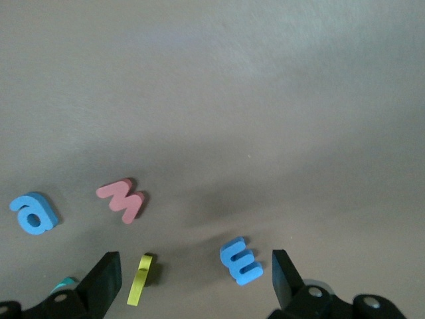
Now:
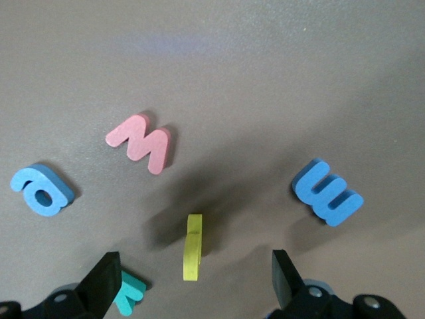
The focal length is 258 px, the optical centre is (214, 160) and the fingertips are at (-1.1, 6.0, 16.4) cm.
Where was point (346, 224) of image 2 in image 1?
[250, 284]
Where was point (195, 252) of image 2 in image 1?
[140, 285]
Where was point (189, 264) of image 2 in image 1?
[134, 293]
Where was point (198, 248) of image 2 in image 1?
[143, 282]
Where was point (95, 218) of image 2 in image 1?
[71, 243]
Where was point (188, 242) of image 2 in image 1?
[137, 277]
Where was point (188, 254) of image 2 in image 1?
[135, 286]
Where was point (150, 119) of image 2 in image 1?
[132, 184]
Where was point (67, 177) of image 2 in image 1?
[57, 207]
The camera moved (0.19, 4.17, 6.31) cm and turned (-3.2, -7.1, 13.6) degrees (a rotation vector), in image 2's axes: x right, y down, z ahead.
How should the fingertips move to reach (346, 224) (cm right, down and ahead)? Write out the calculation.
Match in image 1: (250, 284)
Lens distortion: small
Without the rotation = (250, 284) rotated by (3.2, 7.1, -13.6) degrees = (309, 255)
Parallax in x = 309 - 346 = -37 px
Pixels from centre = 309 - 214 = 95 px
Depth = (focal length × move right - pixels from centre × move ahead) / parallax = (258 × 0.19 - 95 × 6.31) / (-37) = (49.02 - 599.45) / (-37) = -550.43 / (-37) = 14.9 cm
Right of the camera = (x - centre x) × depth / focal length = (346 - 214) × 14.9 / 258 = 7.6 cm
Down from the camera = (y - centre y) × depth / focal length = (224 - 160) × 14.9 / 258 = 3.7 cm
From the fingertips = (right, down, depth) - fingertips = (7.6, 3.7, 14.9) - (-1.1, 6.0, 16.4) = (8.7, -2.3, -1.5) cm
Between the fingers? no
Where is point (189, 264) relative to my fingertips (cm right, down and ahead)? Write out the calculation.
Match in image 1: (134, 293)
Lens distortion: small, but the parallax is too slight for a reliable depth
Depth ≈ 14.4 cm
Right of the camera = (x - centre x) × depth / focal length = (189 - 214) × 14.4 / 258 = -1.4 cm
Down from the camera = (y - centre y) × depth / focal length = (264 - 160) × 14.4 / 258 = 5.8 cm
From the fingertips = (right, down, depth) - fingertips = (-1.4, 5.8, 14.4) - (-1.1, 6.0, 16.4) = (-0.3, -0.2, -2.0) cm
Between the fingers? yes
